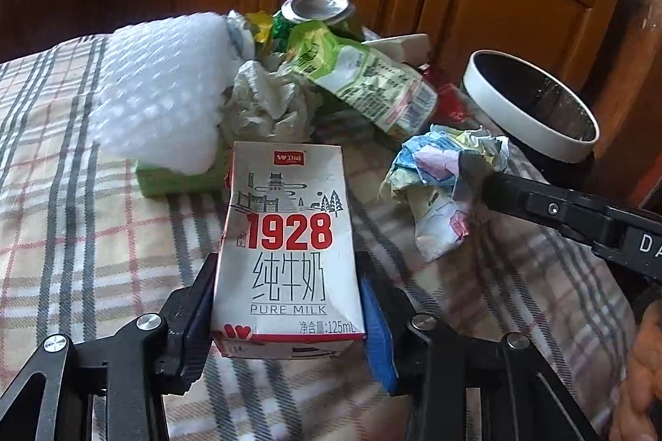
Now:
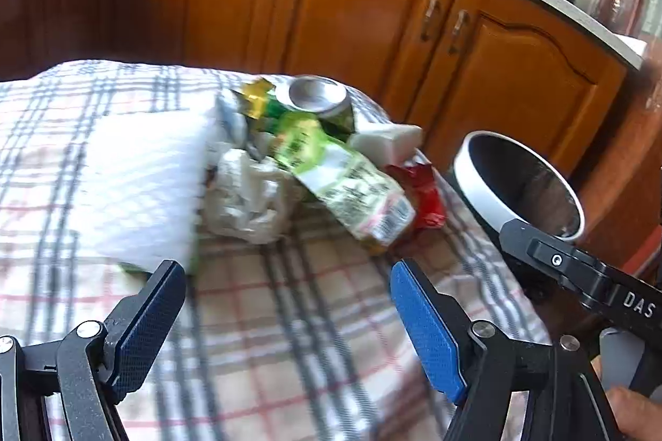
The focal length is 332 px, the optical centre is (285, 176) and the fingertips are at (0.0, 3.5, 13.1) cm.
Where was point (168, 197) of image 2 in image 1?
[189, 95]
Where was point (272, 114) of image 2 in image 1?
[279, 34]
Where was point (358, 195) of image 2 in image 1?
[377, 90]
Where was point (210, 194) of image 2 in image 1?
[229, 109]
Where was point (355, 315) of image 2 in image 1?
[394, 213]
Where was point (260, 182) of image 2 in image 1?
[278, 89]
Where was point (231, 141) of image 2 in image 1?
[243, 60]
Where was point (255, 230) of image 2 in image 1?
[280, 133]
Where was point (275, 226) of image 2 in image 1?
[299, 128]
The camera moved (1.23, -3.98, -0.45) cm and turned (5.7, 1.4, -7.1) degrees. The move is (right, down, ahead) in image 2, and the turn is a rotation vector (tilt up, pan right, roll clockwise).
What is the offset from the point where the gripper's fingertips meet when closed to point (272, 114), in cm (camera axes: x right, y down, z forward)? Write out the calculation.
Same point in image 1: (279, 34)
Lens distortion: too large to triangulate
Estimated depth ≈ 26.3 cm
Right of the camera = (x - centre x) × depth / focal length = (272 - 285) × 26.3 / 332 = -1.0 cm
Down from the camera = (y - centre y) × depth / focal length = (114 - 176) × 26.3 / 332 = -4.9 cm
Offset = (right, down, depth) - fingertips = (-1.0, -4.9, 26.3) - (0.0, 3.5, 13.1) = (-1.0, -8.4, 13.2) cm
Between the fingers? no
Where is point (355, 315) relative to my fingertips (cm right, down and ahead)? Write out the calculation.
Same point in image 1: (394, 213)
Lens distortion: too large to triangulate
Estimated depth ≈ 19.2 cm
Right of the camera ≈ 4.4 cm
Down from the camera ≈ 8.7 cm
Offset = (right, down, depth) - fingertips = (4.4, 8.7, 19.2) - (0.0, 3.5, 13.1) = (4.4, 5.2, 6.1) cm
Between the fingers? no
